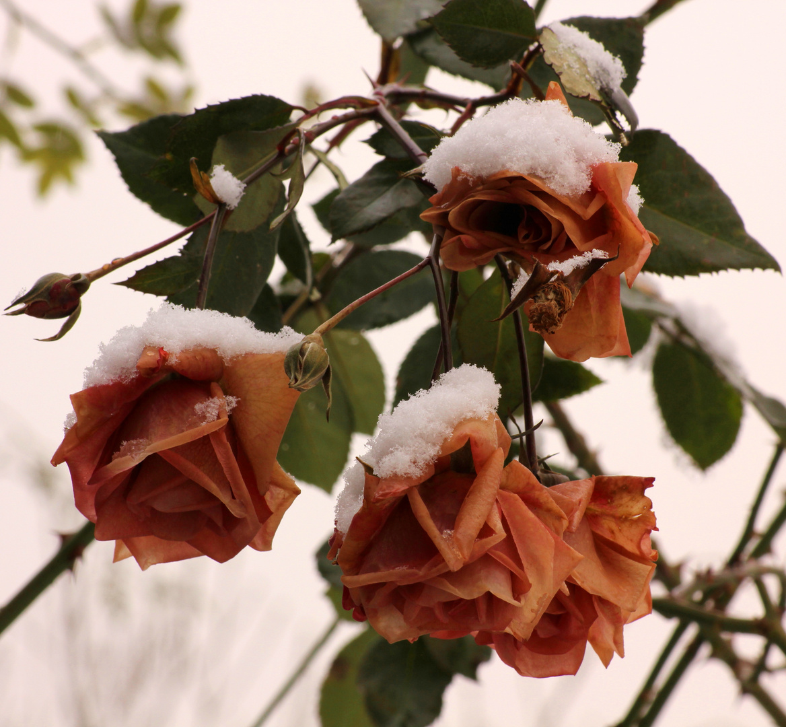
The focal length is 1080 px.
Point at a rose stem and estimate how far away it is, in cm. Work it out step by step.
Position in the image: (524, 380)
Opposite edges: (499, 254), (538, 481)
Size in the image = sqrt((538 - 499)^2 + (481 - 254)^2) = 230 px
Physical size ≈ 6.0 cm
Distance from the camera = focal length * physical size / size in the image = 1080 * 6.0 / 230 = 28.2 cm
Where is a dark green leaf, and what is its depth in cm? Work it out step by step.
Position in the image: (688, 212)
Opposite edges: (632, 135), (733, 268)
Size in the image = sqrt((733 - 632)^2 + (268 - 135)^2) = 167 px
Physical size ≈ 5.1 cm
Distance from the camera = focal length * physical size / size in the image = 1080 * 5.1 / 167 = 33.0 cm
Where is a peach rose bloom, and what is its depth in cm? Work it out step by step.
Position in the image: (550, 239)
Opposite edges: (451, 180), (630, 284)
Size in the image = sqrt((630 - 451)^2 + (284 - 180)^2) = 207 px
Physical size ≈ 5.0 cm
Distance from the camera = focal length * physical size / size in the image = 1080 * 5.0 / 207 = 26.1 cm
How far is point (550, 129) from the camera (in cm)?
26.0
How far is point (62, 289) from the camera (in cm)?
27.7
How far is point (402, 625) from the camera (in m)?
0.256
